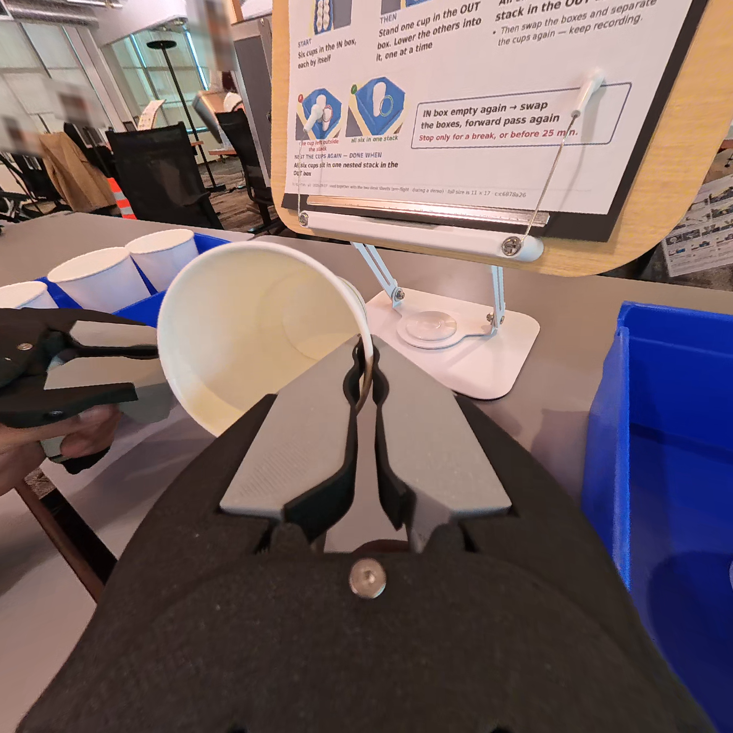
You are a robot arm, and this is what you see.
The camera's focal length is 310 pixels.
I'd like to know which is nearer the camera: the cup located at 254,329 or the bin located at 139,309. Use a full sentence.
Between the bin located at 139,309 and the cup located at 254,329, the nearer to the camera turns out to be the cup.
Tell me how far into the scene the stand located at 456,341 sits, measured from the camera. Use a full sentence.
The stand located at 456,341 has a depth from the camera of 36 cm.
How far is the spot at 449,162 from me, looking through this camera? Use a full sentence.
Along the camera's viewing axis, the spot at 449,162 is 22 cm out.
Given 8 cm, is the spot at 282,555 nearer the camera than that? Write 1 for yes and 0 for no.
1
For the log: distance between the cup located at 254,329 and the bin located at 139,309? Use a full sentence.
The Euclidean distance from the cup located at 254,329 to the bin located at 139,309 measures 22 cm.
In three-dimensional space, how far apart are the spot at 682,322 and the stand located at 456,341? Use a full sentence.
Measured point to point, the spot at 682,322 and the stand located at 456,341 are 19 cm apart.
